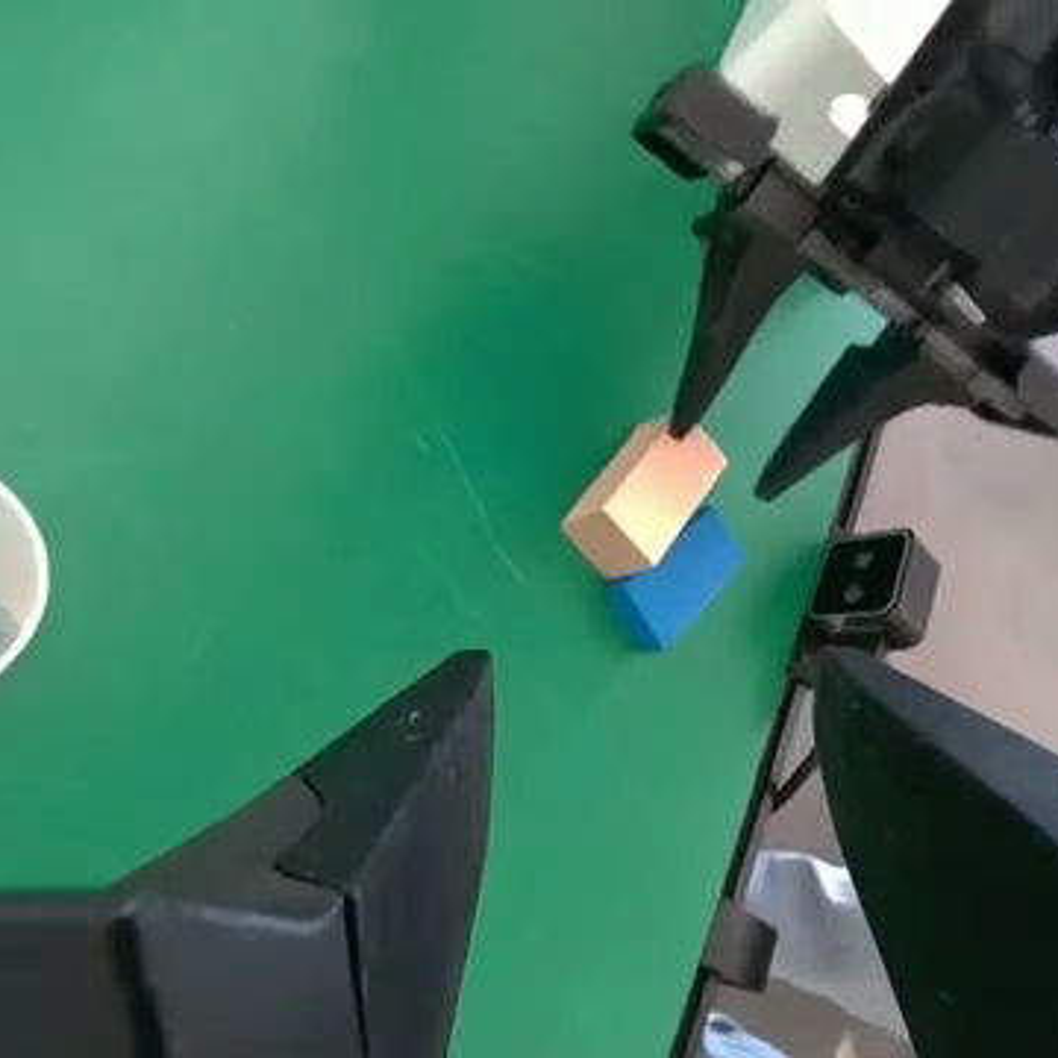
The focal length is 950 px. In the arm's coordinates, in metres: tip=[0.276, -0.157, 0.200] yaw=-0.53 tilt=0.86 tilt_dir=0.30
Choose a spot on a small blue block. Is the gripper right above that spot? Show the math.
Small blue block: at (659, 601)
Spot straight below the gripper: (165, 746)
Gap right in the picture ~ 0.165 m
Gap up in the picture ~ 0.055 m
Picture right, in the arm's axes = (cos(yaw), sin(yaw)) = (cos(-0.53), sin(-0.53)) = (0.863, -0.506)
Picture up, in the arm's axes = (-sin(yaw), cos(yaw)) = (0.506, 0.863)
Move = gap right * picture right + gap up * picture up = 0.165 * (0.863, -0.506) + 0.055 * (0.506, 0.863) = (0.170, -0.036) m
Goal = tip + move = (0.276, -0.157) + (0.170, -0.036) = (0.446, -0.193) m
Distance to move = sqrt(0.170**2 + (-0.036)**2) = 0.174 m
Lined up (within 0.02 m)? 0.174 >= 0.02, so no
